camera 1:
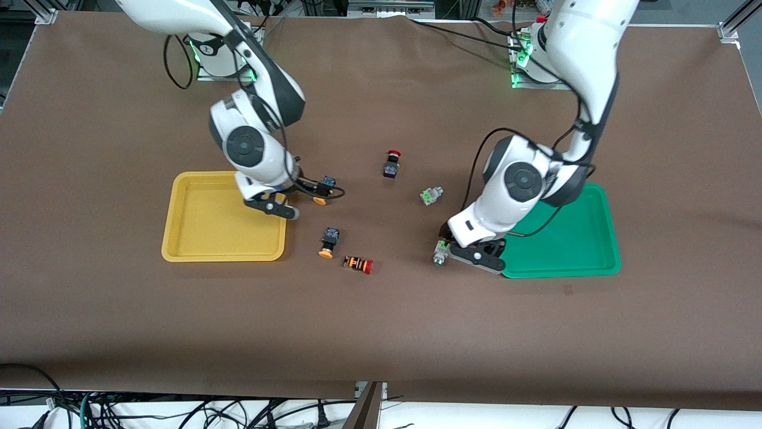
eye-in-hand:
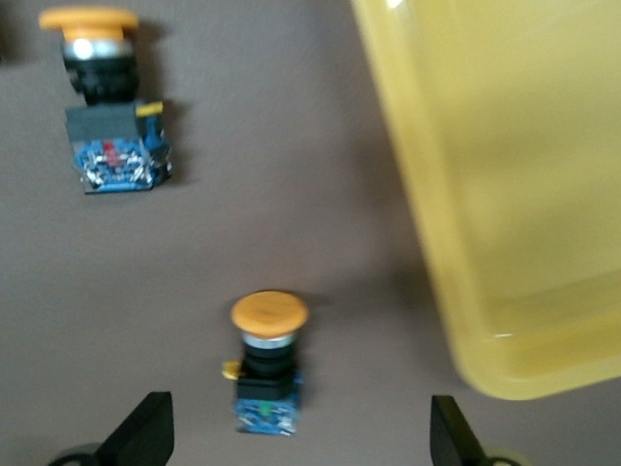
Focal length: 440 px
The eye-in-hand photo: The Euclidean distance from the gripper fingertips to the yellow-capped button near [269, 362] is 6.9 cm.
